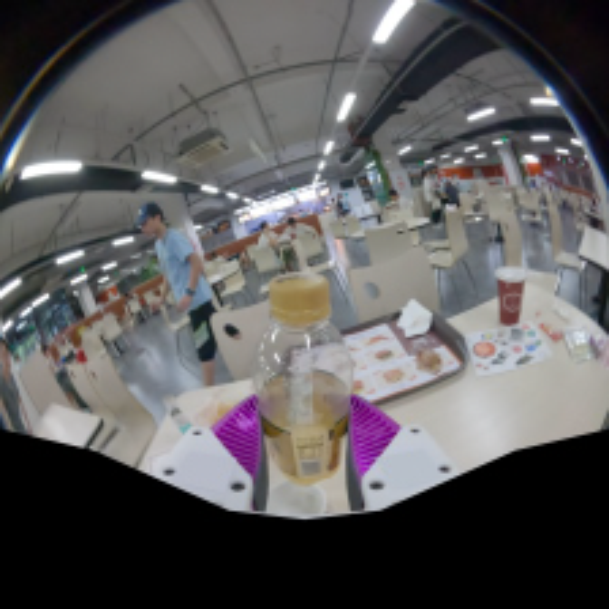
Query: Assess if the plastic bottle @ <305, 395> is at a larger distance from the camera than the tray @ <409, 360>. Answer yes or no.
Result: No.
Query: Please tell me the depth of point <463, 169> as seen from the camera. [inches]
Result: 218.9 inches.
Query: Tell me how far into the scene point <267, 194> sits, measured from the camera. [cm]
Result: 692.6 centimeters.
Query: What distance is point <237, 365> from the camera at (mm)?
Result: 823 millimeters.
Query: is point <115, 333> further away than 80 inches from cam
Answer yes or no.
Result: Yes.
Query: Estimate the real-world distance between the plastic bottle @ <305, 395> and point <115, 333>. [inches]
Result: 199.0 inches.
